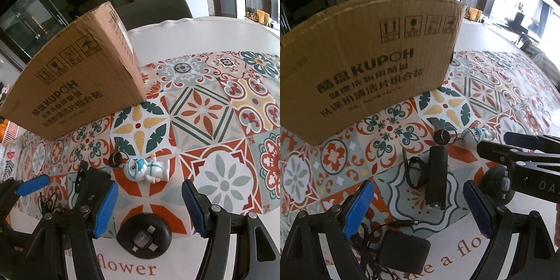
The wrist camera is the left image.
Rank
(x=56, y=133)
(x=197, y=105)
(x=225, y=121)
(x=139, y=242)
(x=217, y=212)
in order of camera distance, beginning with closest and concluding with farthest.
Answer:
1. (x=217, y=212)
2. (x=139, y=242)
3. (x=225, y=121)
4. (x=197, y=105)
5. (x=56, y=133)

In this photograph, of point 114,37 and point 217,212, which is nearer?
point 217,212

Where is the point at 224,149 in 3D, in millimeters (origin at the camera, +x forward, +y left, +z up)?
(133, -99, -10)

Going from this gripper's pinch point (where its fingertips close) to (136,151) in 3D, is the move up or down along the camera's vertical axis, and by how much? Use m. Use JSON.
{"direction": "up", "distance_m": 0.030}

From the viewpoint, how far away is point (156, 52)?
25.3 cm

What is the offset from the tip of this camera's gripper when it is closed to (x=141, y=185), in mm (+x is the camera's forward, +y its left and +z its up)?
(27, 9, -9)

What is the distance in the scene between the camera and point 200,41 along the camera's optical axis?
9.00 inches

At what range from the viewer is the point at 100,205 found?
0.264 ft

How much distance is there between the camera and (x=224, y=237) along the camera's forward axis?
0.142ft

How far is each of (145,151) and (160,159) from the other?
0.89 inches

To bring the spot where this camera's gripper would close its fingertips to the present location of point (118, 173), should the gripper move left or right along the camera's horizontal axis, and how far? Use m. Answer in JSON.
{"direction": "left", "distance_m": 0.039}

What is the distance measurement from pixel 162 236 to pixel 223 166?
0.100 m

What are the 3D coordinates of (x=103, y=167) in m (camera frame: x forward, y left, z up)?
(0.182, 0.052, -0.039)

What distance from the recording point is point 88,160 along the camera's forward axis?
0.197 m

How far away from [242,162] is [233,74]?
15.5cm

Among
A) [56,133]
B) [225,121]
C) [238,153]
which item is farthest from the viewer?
[56,133]

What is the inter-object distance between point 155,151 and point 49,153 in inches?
9.58

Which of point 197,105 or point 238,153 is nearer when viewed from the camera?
point 238,153

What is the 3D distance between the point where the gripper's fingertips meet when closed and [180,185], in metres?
0.036

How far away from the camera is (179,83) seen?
194 millimetres

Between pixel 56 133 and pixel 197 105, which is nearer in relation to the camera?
pixel 197 105

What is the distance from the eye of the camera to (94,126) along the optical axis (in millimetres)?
221

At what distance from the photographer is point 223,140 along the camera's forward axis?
5.39 inches

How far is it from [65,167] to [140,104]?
0.170 meters

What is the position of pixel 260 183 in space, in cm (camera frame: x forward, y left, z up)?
(10.0, -13.8, -4.8)

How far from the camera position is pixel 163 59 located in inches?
9.16

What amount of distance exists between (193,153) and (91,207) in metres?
0.122
